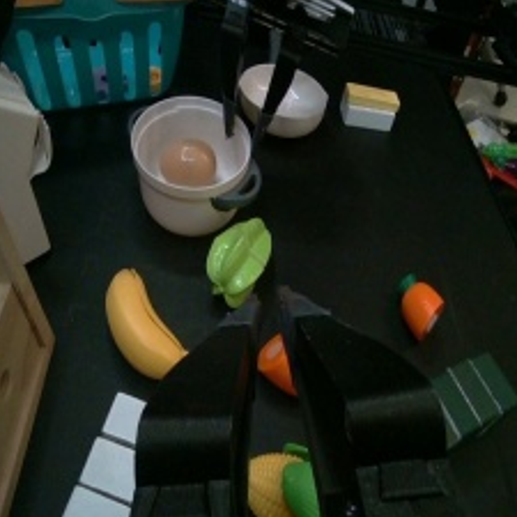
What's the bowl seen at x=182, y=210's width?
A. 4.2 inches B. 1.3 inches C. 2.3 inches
A

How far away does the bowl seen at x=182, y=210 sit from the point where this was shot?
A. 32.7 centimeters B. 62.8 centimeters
A

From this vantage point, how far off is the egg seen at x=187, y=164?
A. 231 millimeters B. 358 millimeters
B

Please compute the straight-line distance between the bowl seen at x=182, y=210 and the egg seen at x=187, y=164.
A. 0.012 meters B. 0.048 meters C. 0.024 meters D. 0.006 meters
B

